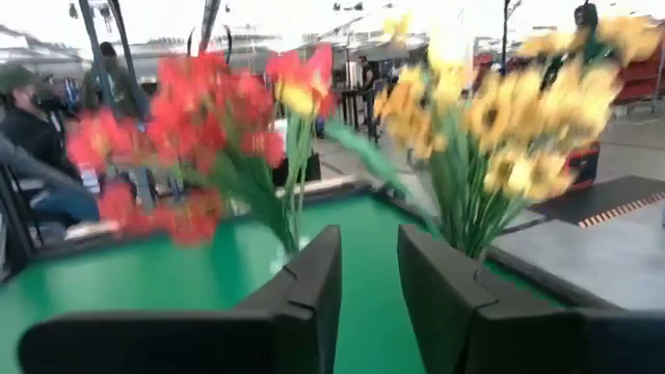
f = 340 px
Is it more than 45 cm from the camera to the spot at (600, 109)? no
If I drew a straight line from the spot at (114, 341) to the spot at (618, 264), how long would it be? 259.3 cm
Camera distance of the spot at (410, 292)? 9.0 cm
